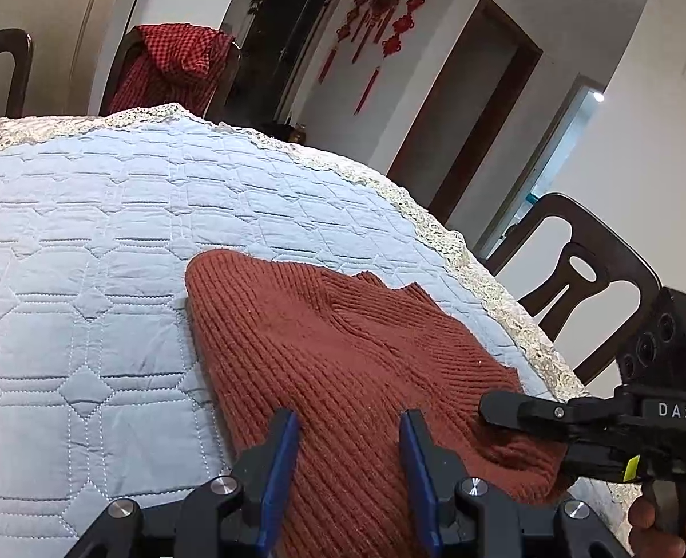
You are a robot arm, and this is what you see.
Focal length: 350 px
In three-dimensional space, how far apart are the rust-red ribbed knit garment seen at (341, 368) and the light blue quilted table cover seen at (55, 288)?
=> 177 mm
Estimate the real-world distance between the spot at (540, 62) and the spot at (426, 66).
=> 1222 mm
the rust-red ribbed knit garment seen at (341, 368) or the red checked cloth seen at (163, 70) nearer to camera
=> the rust-red ribbed knit garment
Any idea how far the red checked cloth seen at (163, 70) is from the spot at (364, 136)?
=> 1934 mm
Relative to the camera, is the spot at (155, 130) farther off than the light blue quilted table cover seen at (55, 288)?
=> yes
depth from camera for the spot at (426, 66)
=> 2055 mm
